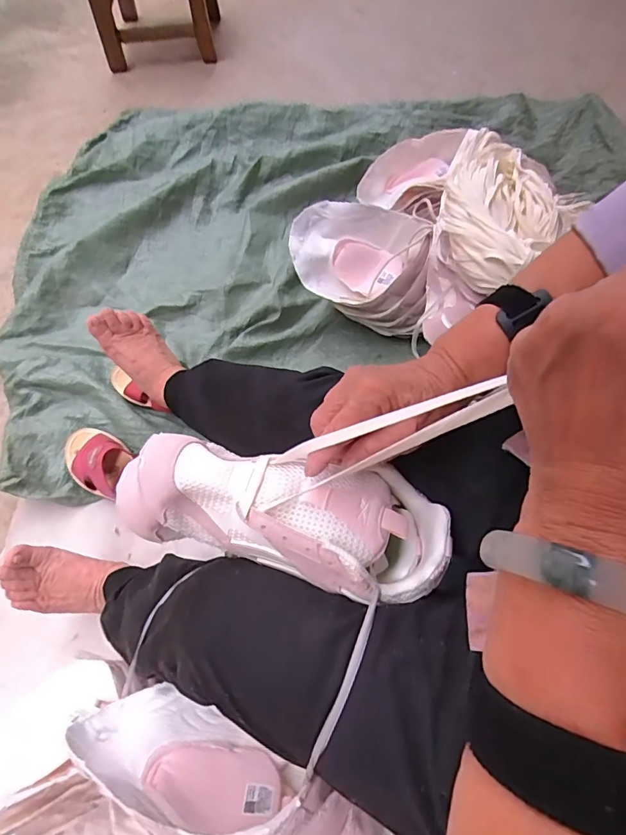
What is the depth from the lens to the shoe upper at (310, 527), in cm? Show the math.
Edge pixels: (115, 493), (451, 546)
Physical size parallel to the image plane ≈ 26.2 cm
Size in the image = √((451 - 115)² + (546 - 493)²) = 340 px
Focal length ≈ 470 px
Depth = focal length × physical size / size in the image = 470 × 26.2 / 340 = 36.2 cm
